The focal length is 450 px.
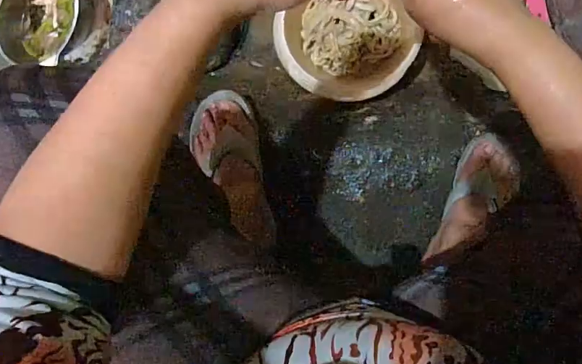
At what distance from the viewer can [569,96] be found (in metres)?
0.242

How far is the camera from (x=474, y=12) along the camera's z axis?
0.264 metres

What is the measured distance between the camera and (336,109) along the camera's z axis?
70.2 centimetres

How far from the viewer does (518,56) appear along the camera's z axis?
25.5cm

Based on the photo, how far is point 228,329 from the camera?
14.33 inches

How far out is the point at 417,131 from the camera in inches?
26.53

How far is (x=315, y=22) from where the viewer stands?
0.691 m

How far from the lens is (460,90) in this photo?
0.698m
